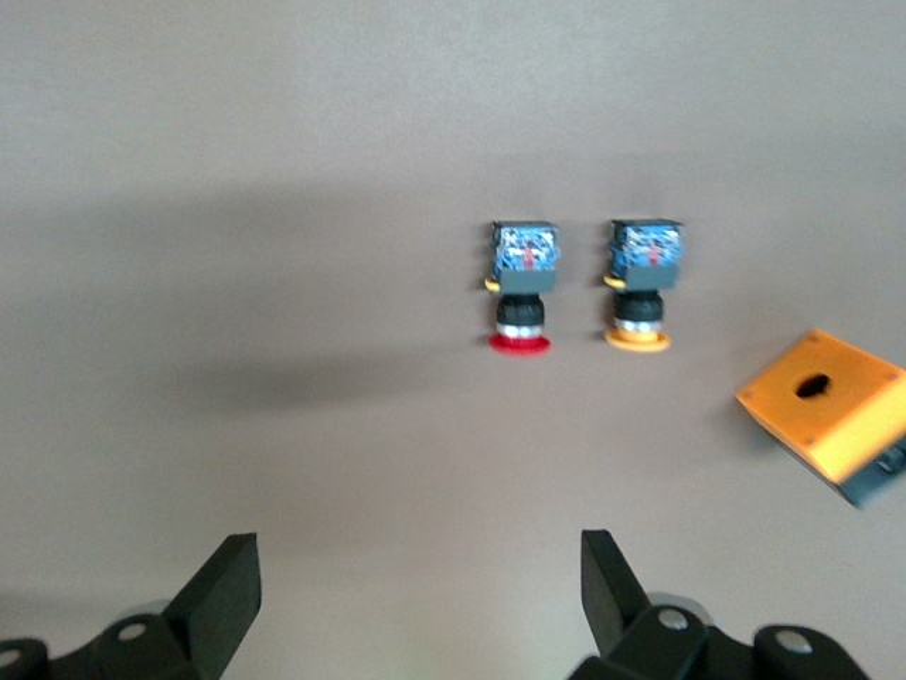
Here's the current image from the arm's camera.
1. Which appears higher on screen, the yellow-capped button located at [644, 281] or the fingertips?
The yellow-capped button located at [644, 281].
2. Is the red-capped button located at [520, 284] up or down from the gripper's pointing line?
Up.
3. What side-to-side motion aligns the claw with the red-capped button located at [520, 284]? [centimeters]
4.8 cm right.
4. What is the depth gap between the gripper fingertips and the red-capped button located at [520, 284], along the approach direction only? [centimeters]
Approximately 15.4 cm.
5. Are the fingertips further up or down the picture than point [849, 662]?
Up.
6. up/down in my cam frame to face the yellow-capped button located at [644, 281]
Up.
